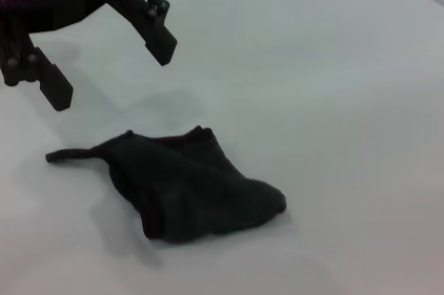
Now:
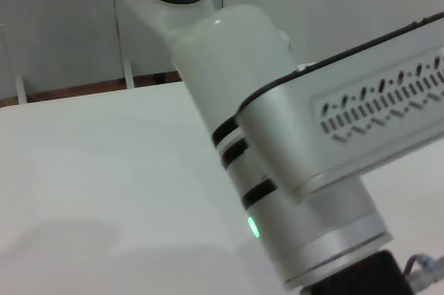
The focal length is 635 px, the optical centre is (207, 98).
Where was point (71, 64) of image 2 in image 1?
out of view
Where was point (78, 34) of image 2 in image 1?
out of view
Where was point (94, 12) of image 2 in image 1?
out of view
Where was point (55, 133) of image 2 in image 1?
out of view
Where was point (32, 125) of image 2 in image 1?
out of view
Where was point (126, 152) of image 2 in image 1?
hidden
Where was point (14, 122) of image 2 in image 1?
out of view
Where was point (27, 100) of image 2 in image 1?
out of view
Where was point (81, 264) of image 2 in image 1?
out of view
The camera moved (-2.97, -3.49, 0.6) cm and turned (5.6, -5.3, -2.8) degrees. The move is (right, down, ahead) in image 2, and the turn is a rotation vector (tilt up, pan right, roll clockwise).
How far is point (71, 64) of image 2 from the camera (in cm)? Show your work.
Same point in image 1: out of view, so can't triangulate
Depth ≈ 212.7 cm
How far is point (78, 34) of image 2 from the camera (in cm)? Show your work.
Same point in image 1: out of view, so can't triangulate
Depth ≈ 207.4 cm
